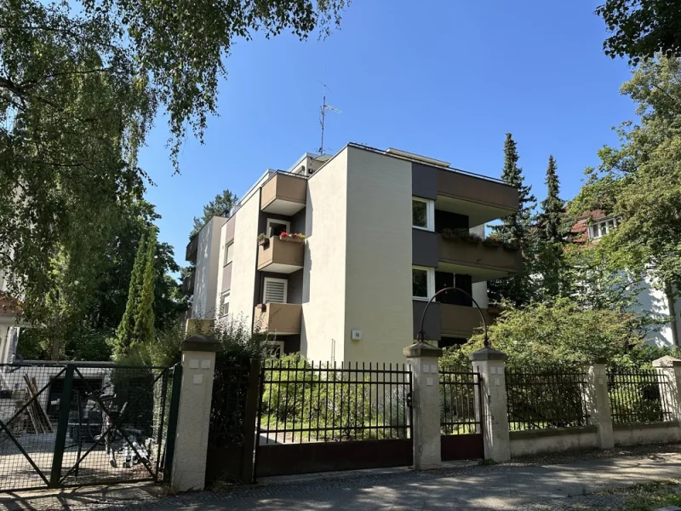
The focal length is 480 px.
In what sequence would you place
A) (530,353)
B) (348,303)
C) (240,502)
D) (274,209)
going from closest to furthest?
(240,502), (530,353), (348,303), (274,209)

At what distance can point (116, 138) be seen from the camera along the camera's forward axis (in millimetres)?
9719

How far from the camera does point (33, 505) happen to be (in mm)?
6184

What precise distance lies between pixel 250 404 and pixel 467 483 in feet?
12.6

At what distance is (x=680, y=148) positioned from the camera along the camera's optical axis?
57.8 ft

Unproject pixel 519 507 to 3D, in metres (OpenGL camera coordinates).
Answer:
(2.46, -3.45, -6.62)

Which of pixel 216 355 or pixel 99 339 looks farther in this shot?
pixel 99 339

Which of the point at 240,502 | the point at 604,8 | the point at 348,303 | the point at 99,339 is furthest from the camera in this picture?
the point at 99,339

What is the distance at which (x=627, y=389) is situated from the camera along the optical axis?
1213 centimetres

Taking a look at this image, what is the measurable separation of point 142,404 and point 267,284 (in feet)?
37.5

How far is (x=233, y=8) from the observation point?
8.02 meters

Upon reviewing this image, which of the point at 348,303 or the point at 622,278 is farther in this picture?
the point at 622,278

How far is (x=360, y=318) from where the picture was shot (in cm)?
1627

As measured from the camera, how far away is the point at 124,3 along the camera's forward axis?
8008 mm

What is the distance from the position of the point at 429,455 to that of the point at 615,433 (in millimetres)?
5390

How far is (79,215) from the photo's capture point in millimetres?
8953

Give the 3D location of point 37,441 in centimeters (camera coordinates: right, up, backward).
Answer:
(-579, -356, -923)

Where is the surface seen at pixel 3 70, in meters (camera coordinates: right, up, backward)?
(-5.92, 3.26, -8.48)

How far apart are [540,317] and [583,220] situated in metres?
19.6

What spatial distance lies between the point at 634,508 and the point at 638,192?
51.3 ft

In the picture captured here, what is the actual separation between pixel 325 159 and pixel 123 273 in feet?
62.5

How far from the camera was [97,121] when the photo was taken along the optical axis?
29.5 feet

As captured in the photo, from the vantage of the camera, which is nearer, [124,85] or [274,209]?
[124,85]
